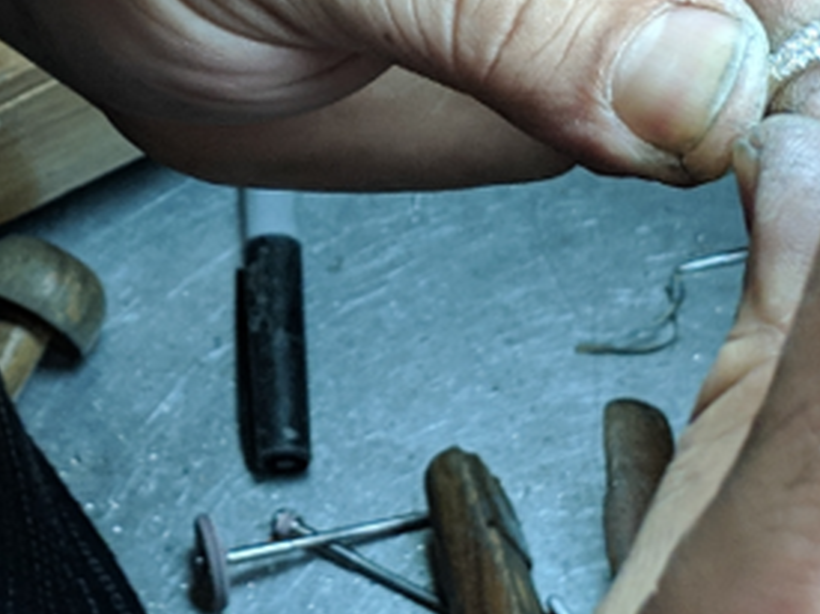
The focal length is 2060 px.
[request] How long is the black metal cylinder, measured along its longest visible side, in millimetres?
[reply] 52 mm
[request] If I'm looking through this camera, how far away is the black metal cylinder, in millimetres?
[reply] 447 mm
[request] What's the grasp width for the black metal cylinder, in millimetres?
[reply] 14 mm
